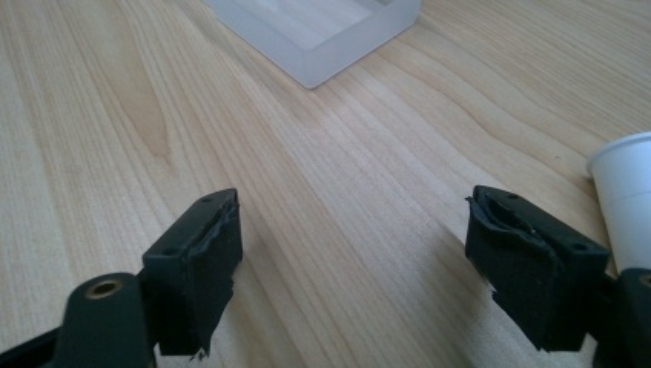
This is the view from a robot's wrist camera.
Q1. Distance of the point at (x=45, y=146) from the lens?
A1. 12.5 cm.

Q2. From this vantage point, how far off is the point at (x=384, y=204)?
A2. 11.2 cm.

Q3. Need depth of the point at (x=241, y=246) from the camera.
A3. 10.2 cm.

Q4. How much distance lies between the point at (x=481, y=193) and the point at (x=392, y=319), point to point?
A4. 4.2 cm.

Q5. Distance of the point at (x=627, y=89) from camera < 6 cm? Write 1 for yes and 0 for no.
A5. 0

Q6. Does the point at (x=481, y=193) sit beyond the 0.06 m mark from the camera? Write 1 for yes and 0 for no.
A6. 1

